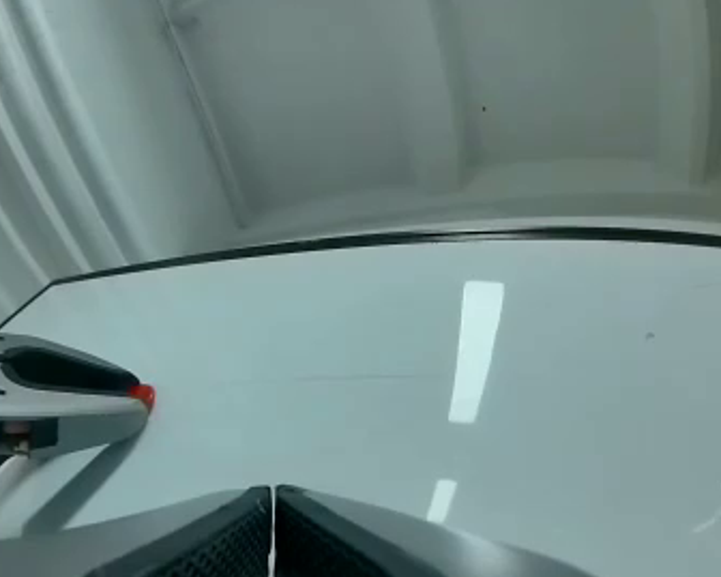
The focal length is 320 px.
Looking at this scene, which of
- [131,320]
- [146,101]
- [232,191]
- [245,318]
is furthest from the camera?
[232,191]

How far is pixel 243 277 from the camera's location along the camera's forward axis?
315 mm

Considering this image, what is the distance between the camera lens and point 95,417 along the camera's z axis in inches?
4.89

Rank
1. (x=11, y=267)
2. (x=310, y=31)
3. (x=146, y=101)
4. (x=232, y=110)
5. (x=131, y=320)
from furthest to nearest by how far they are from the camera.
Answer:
1. (x=232, y=110)
2. (x=310, y=31)
3. (x=146, y=101)
4. (x=11, y=267)
5. (x=131, y=320)

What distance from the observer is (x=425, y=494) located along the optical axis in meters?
0.12

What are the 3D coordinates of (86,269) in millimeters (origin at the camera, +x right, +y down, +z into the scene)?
(-948, -94, 886)

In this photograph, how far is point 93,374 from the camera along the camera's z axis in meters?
0.17

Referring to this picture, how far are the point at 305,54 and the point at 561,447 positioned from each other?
6.462 ft

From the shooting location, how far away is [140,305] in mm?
306

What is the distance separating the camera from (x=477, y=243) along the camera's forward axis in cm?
30.0

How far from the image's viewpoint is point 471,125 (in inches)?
69.78

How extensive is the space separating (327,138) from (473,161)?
2.760 ft

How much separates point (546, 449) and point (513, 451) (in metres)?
0.01

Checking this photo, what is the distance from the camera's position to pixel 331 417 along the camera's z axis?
0.536ft

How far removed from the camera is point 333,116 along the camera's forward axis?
1741mm

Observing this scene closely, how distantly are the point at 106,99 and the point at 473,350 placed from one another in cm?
172.8

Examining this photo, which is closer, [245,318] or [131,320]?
[245,318]

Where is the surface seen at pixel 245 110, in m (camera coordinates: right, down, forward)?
(-0.618, -1.061, 1.712)

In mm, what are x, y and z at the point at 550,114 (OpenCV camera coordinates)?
(1080, -957, 1684)

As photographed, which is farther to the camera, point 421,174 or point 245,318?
point 421,174

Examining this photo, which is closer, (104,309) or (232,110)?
(104,309)

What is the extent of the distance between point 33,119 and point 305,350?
3.584 feet

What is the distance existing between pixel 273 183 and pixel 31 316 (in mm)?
1743
